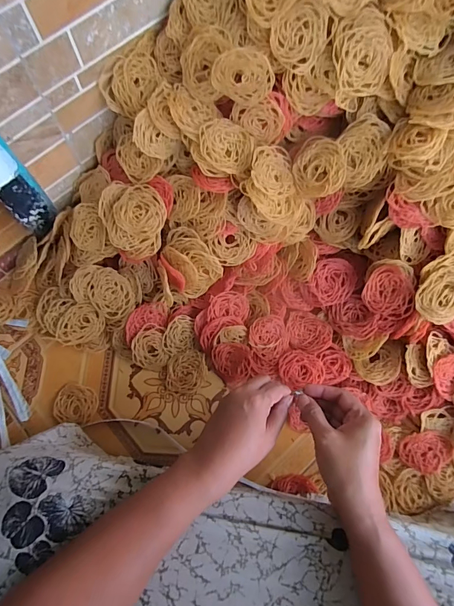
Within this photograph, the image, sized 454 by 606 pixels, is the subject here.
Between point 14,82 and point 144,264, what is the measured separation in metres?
0.237

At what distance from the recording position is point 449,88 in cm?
39.3

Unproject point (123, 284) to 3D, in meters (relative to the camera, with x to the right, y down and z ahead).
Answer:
(-0.144, -0.024, 0.507)

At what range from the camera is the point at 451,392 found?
0.467m

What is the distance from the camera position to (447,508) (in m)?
0.442

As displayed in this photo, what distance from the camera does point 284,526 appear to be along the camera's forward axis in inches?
14.46

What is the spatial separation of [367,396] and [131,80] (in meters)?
0.490

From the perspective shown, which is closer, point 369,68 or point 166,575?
point 166,575

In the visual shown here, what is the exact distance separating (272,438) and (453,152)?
13.89 inches

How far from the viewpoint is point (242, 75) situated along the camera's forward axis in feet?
1.332

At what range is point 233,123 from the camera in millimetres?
444

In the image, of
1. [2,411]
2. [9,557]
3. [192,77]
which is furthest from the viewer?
[2,411]

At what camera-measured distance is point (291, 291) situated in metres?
0.527

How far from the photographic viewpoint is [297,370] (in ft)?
1.639

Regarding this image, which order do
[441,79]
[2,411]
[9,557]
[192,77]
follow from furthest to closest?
1. [2,411]
2. [192,77]
3. [441,79]
4. [9,557]

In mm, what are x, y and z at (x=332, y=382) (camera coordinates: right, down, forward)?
(140, 109, 498)

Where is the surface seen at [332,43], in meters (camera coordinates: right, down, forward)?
(0.109, -0.270, 0.405)

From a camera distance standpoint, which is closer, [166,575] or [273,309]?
[166,575]

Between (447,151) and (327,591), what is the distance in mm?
456

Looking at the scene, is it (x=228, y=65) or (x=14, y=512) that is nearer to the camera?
(x=14, y=512)

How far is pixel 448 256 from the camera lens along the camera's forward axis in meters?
0.444

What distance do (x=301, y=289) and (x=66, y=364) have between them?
1.153ft

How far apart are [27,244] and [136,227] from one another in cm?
20.1
